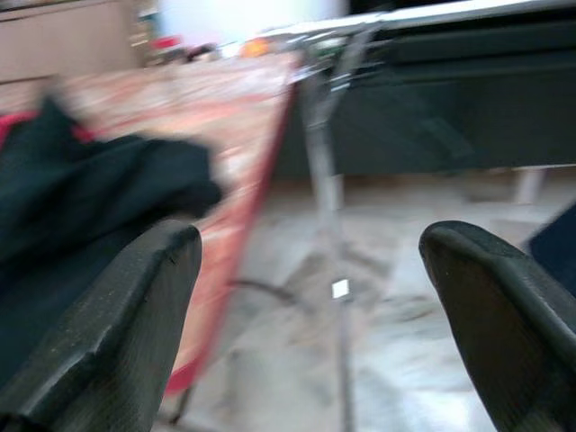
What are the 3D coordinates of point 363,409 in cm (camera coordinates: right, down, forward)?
(17.4, 45.5, 85.6)

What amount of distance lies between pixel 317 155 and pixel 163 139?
12.40 inches

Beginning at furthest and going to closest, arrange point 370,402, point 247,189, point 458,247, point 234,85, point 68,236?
point 370,402, point 234,85, point 247,189, point 68,236, point 458,247

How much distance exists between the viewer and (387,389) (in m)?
0.888

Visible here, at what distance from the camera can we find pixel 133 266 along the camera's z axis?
7.0cm

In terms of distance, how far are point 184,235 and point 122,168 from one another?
22.2cm

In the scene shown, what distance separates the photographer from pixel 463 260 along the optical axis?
0.082 m

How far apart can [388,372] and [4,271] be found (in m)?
0.892

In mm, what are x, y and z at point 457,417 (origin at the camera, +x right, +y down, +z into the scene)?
(386, 458, 829)

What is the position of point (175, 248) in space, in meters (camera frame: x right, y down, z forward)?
(-0.025, 0.007, 0.080)

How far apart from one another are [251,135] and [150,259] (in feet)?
1.342

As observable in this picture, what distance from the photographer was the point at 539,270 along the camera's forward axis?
6.9cm

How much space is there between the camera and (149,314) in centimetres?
6.6

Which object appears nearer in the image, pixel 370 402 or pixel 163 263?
pixel 163 263

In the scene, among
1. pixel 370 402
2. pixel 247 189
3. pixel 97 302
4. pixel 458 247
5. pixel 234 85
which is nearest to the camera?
pixel 97 302

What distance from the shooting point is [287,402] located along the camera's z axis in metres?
0.883

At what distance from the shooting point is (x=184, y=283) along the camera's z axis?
87 mm

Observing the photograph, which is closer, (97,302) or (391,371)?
(97,302)

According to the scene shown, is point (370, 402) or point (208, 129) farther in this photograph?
point (370, 402)

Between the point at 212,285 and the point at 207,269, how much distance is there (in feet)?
0.063

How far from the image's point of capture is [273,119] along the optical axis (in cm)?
51.6

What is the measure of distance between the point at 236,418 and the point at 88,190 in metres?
0.784

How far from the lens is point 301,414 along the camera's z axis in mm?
860
